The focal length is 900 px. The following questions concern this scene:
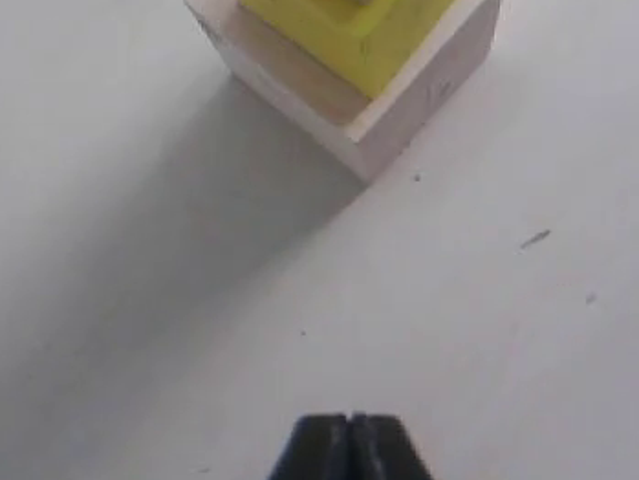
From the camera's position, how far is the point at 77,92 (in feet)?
1.31

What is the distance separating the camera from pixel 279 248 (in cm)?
37.7

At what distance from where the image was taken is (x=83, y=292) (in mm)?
385

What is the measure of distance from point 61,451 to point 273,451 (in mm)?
88

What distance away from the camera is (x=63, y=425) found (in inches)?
14.87

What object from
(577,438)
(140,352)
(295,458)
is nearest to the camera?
(295,458)

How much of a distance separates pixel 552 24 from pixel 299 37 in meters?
0.14

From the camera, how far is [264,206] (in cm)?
38.1

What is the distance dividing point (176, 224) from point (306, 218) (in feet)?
0.18

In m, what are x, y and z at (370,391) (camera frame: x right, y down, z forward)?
(0.021, 0.061, 0.365)

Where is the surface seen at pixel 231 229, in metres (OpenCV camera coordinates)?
(-0.037, -0.004, 0.381)

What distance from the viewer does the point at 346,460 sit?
101mm

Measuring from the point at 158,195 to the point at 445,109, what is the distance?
0.418 feet

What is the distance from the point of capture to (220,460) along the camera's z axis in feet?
1.21

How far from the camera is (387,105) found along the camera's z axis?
29.9 centimetres

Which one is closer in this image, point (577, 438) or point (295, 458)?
point (295, 458)

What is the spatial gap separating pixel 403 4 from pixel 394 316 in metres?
0.15

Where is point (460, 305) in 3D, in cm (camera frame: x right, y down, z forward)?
(5.8, 2.7, 36.5)

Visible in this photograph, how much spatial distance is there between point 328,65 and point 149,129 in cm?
12.3

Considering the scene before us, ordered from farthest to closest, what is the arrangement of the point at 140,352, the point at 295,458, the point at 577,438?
the point at 140,352, the point at 577,438, the point at 295,458

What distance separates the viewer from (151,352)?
0.38 metres

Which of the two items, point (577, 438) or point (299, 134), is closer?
point (577, 438)
